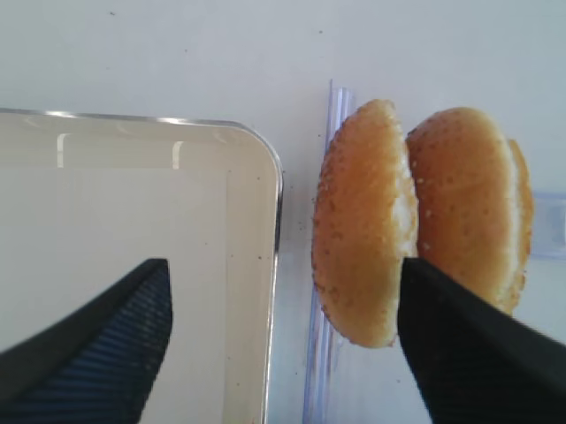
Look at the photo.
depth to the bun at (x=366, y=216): 13.0 centimeters
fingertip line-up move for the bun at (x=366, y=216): 2.5 centimeters to the right; 1.6 centimeters up
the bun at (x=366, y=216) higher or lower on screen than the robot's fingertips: higher
